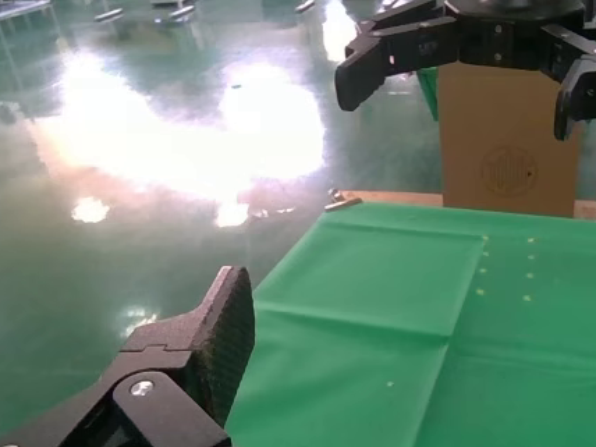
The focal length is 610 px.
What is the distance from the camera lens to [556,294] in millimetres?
839

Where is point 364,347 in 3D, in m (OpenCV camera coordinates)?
(0.088, 0.163, 0.787)

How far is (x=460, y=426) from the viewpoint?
26.03 inches

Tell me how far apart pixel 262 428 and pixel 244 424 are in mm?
22

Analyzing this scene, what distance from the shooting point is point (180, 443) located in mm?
96

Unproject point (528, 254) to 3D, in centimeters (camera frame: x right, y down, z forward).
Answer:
(37.1, 4.9, 92.9)

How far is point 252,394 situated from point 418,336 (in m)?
0.23

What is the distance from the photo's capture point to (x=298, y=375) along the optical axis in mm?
758

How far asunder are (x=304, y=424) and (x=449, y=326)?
0.24 meters

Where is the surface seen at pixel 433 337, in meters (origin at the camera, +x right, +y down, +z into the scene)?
(0.182, 0.153, 0.789)

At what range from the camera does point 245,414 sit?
71.3 cm

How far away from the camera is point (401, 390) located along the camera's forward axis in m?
0.72

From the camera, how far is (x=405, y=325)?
813 mm

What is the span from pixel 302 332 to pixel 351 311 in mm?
77

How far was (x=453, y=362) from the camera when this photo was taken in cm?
74.6

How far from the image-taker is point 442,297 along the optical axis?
2.822 feet

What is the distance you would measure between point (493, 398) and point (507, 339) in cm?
11.0
